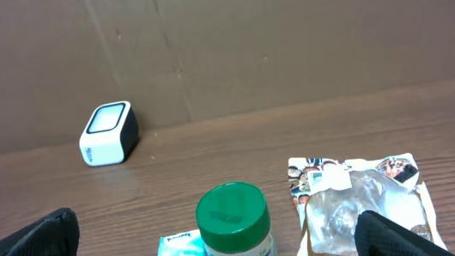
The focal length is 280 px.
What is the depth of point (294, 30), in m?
0.544
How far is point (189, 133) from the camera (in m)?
0.601
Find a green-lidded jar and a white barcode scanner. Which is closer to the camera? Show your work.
Green-lidded jar: pixel (232, 214), depth: about 23.9 cm
White barcode scanner: pixel (108, 140), depth: about 52.9 cm
Compare the depths: 23.9 < 52.9
Closer to the camera: green-lidded jar
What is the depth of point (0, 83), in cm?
66.5
